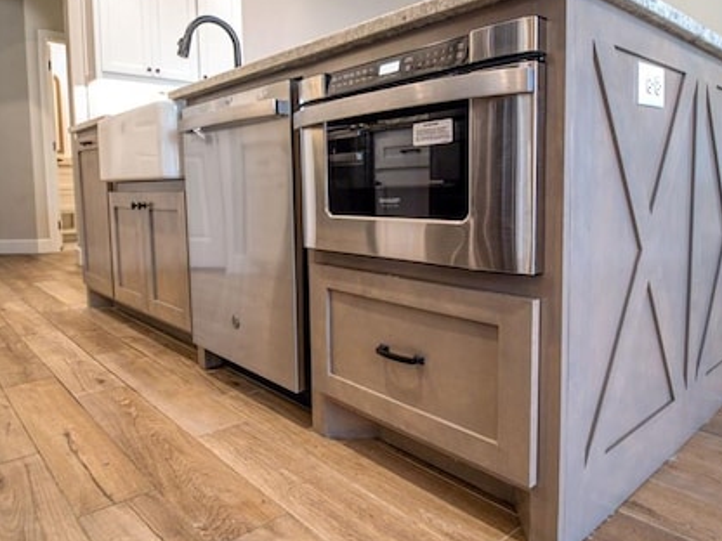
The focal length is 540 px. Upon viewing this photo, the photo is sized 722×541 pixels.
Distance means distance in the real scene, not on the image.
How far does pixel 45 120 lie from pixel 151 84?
1930mm

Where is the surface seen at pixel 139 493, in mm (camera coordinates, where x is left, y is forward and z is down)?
(448, 1102, 449)

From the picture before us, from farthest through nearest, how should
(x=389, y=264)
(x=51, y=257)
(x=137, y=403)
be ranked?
(x=51, y=257)
(x=137, y=403)
(x=389, y=264)

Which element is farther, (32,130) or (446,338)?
(32,130)

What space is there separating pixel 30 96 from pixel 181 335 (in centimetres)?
421

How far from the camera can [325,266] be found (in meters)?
1.27

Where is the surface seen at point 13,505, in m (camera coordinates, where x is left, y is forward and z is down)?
(0.68, 1.06, 0.46)

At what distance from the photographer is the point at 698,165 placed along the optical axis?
1227mm

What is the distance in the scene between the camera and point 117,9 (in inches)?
143

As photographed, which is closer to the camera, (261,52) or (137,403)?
(137,403)

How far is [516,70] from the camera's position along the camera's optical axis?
0.82 meters

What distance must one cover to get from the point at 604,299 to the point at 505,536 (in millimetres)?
450

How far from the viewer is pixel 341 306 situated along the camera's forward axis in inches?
48.8

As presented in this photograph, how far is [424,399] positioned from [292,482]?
0.34m

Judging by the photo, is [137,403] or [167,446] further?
[137,403]

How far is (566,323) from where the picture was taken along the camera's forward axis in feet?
2.75

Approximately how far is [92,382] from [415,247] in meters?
1.27

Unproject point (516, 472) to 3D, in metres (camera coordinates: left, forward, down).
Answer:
(-0.26, 0.90, 0.33)

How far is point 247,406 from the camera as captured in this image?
155 cm

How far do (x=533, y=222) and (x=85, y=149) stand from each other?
2.47m

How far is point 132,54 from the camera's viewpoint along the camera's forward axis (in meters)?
3.72

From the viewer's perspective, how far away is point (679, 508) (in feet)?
3.44

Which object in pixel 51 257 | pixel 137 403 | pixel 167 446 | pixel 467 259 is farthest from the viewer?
pixel 51 257
